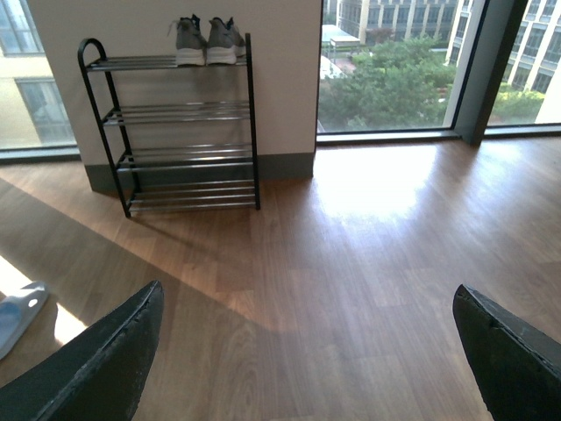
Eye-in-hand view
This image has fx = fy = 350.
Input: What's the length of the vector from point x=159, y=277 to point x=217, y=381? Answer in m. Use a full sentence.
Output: From point x=159, y=277 to point x=217, y=381 it is 0.363 m.
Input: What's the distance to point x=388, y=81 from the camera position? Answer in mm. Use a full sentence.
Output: Measured from the camera, point x=388, y=81 is 1619 mm away.
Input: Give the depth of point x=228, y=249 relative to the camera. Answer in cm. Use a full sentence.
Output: Point x=228, y=249 sits 105.7 cm from the camera.
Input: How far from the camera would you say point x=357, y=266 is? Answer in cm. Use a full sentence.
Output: The camera is separated from point x=357, y=266 by 99.7 cm.
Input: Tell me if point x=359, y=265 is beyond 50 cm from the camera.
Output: yes
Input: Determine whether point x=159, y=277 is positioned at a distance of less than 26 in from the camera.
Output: no
